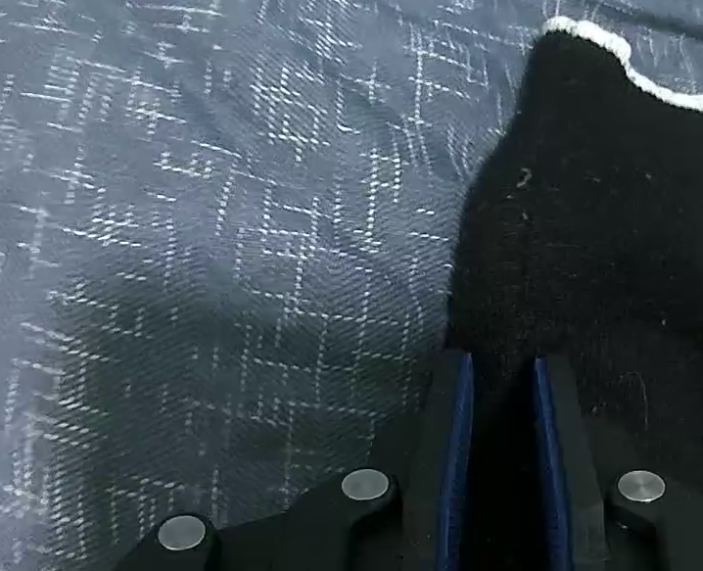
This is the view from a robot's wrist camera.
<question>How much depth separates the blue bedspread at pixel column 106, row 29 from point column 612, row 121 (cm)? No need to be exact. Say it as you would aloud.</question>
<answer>two centimetres</answer>
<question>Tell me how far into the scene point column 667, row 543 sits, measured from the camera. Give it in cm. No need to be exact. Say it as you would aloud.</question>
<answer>six centimetres</answer>
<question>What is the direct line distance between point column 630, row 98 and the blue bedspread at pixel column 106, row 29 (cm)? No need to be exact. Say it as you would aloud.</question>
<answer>fourteen centimetres</answer>
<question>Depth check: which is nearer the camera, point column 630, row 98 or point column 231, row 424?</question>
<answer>point column 231, row 424</answer>
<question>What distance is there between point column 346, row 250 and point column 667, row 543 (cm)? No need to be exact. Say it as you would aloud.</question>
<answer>nine centimetres</answer>
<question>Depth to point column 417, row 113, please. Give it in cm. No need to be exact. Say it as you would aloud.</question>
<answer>fourteen centimetres</answer>
